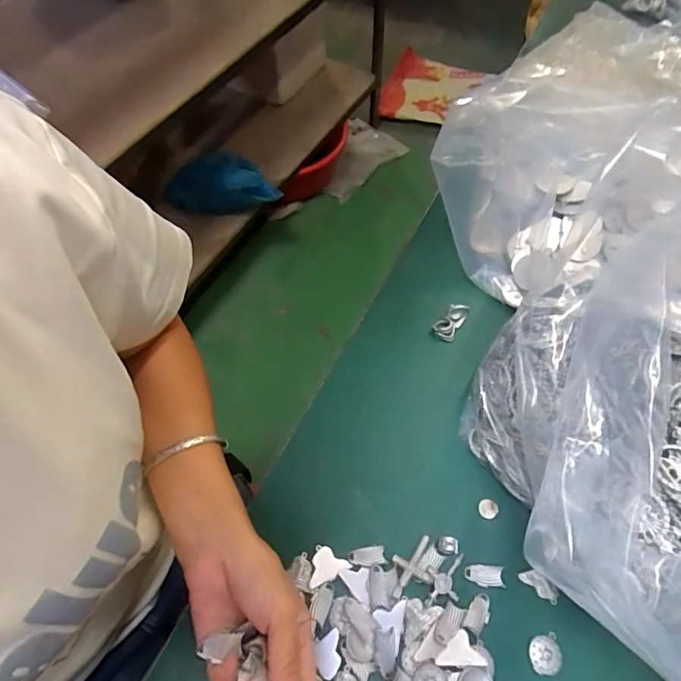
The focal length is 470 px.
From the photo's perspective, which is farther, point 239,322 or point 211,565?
point 239,322

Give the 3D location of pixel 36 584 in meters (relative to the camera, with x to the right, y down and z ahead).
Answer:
(-0.141, 0.113, 0.219)

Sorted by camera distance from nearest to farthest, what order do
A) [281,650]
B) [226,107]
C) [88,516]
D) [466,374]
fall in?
[88,516] → [281,650] → [466,374] → [226,107]

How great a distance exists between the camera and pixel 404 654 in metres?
0.34

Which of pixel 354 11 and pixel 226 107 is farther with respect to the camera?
pixel 354 11

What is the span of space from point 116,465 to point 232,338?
1097 millimetres

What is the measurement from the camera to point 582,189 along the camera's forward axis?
0.49m

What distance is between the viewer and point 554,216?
19.45 inches

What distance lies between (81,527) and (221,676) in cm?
14.2

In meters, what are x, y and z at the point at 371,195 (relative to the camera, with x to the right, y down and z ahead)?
(0.105, -0.486, 1.584)

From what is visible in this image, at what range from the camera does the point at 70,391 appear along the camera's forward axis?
228 mm

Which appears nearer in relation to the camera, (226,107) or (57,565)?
(57,565)

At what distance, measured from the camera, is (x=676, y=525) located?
31.8cm

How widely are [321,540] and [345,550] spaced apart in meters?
0.02

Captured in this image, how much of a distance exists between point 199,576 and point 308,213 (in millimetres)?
1334

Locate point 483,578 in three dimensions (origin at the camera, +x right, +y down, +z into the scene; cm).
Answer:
(11.2, 18.5, 36.9)

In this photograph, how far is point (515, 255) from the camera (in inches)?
19.65

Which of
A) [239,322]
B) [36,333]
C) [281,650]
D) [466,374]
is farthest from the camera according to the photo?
[239,322]

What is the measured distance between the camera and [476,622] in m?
0.35

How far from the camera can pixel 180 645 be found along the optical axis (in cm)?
34.6

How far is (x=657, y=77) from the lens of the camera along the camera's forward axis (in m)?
0.62

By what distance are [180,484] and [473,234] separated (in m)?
0.40
